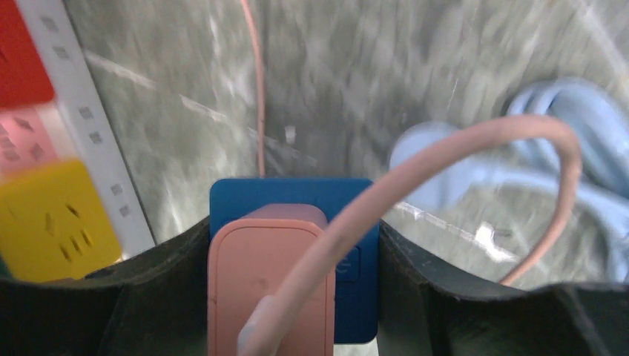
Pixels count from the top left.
Trimming the picture strip by strip from its top, does the pink plug at (271, 289) survive longer than the multicoloured power strip at (52, 222)? Answer: yes
If a scanner moves across this frame right to left, which of the multicoloured power strip at (52, 222) or the pink plug at (271, 289) gets scanned earlier? Answer: the pink plug
In the camera's image, would moving the pink plug at (271, 289) straight to the right head it toward the multicoloured power strip at (52, 222)? Answer: no
If you scatter-plot the objects' pixel coordinates on matplotlib's default y-up axes without inverting them, which of the blue socket block at (363, 289) or the multicoloured power strip at (52, 222) is plotted lower? Answer: the multicoloured power strip
If the multicoloured power strip at (52, 222) and the pink plug at (271, 289) were lined up directly in front of the lens without changing how far each is from it, which would stay fully visible, the pink plug at (271, 289) or the multicoloured power strip at (52, 222)? Answer: the pink plug
